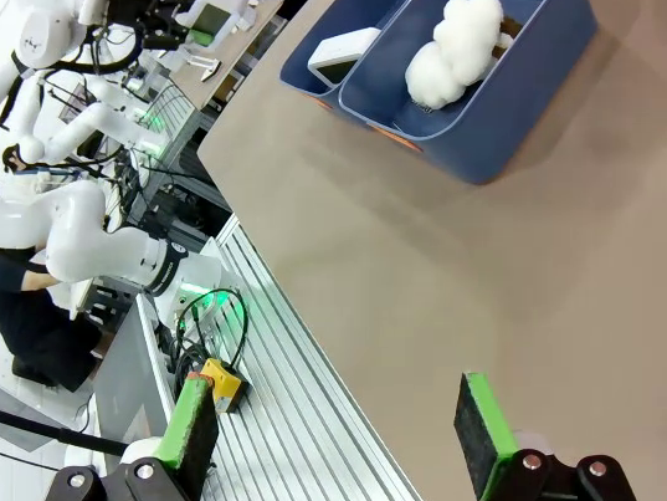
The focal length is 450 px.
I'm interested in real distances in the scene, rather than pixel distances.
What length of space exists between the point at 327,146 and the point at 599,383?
497 mm

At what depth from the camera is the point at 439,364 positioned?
0.387 metres

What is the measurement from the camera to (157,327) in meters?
1.127

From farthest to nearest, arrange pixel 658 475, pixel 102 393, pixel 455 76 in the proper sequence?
1. pixel 102 393
2. pixel 455 76
3. pixel 658 475

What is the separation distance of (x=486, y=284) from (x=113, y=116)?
6.380 feet

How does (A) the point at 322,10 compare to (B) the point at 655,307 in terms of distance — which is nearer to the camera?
(B) the point at 655,307

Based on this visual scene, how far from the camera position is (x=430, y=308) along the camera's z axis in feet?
1.372

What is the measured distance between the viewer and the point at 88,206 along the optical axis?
0.792 m

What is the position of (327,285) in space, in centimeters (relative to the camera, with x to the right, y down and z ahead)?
(-0.7, 4.1, 53.4)

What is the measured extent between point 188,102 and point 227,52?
0.325m

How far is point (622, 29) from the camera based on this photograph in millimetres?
370

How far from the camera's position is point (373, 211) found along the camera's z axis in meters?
0.530

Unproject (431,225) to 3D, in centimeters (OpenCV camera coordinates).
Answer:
(10.1, -2.6, 45.8)

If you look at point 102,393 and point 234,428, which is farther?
point 102,393

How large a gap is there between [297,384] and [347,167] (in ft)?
1.181

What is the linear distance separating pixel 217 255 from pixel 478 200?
78.5 centimetres

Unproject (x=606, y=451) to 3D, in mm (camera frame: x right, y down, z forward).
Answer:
(195, 138, 254)

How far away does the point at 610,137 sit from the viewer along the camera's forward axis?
1.143 ft

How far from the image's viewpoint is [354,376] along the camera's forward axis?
1.471 ft

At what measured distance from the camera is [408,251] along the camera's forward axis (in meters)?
0.468

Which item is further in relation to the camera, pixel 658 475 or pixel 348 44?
pixel 348 44

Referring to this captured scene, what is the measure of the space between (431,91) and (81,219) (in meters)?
0.672

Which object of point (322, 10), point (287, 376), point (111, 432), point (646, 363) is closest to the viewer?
point (646, 363)
